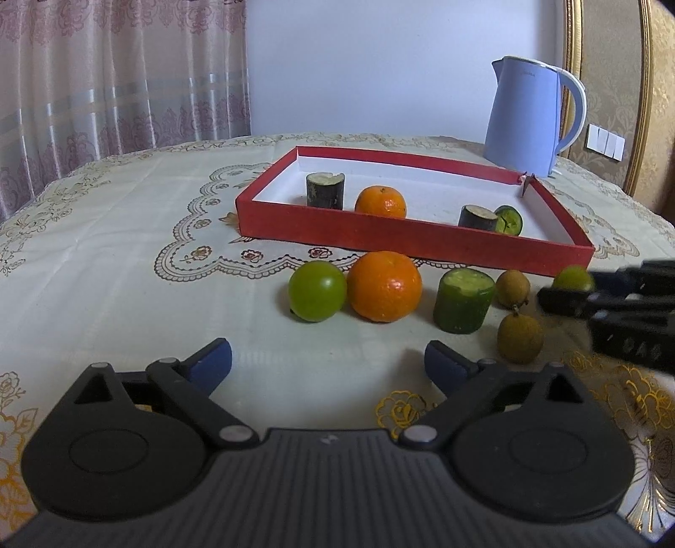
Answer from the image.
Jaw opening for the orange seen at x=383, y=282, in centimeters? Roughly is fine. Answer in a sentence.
My estimate is 4 centimeters.
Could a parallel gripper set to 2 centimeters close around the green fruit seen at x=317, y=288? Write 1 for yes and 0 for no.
0
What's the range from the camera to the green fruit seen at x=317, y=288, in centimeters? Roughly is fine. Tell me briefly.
Depth: 16 centimeters.
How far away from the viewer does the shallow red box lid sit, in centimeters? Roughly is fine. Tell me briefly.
Depth: 37 centimeters.
